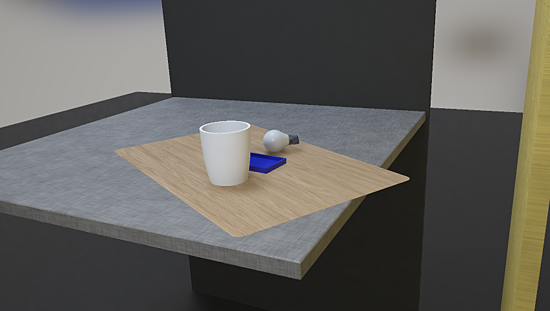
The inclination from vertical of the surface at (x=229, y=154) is 4°.
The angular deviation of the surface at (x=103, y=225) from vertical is 1°.
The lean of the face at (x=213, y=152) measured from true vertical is 4°.
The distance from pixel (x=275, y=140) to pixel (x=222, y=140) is 229 mm.
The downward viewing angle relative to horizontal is 18°.
